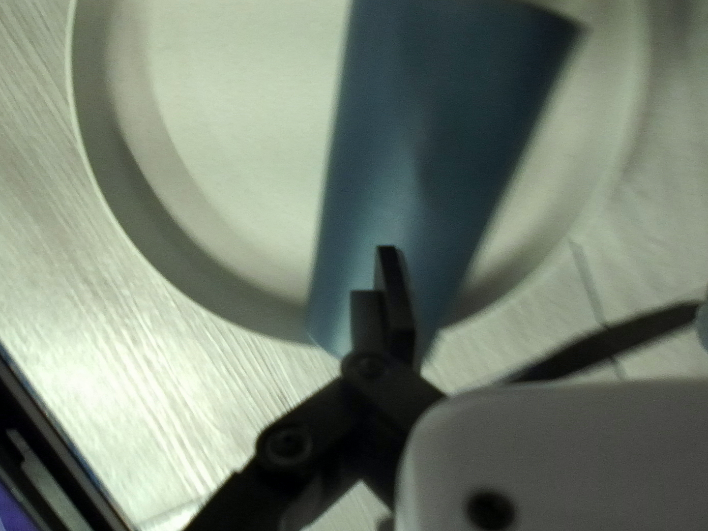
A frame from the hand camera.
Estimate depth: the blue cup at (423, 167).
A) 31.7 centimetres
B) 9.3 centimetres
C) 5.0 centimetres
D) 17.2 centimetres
D) 17.2 centimetres
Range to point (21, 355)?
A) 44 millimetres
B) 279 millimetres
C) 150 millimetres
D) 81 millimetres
B) 279 millimetres
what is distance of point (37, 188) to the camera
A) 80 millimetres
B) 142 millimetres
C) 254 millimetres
C) 254 millimetres
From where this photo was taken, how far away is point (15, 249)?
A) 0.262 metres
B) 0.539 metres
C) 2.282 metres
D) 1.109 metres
A) 0.262 metres
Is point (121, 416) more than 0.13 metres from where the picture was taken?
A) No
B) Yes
B) Yes
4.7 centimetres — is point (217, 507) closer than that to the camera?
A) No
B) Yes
A) No
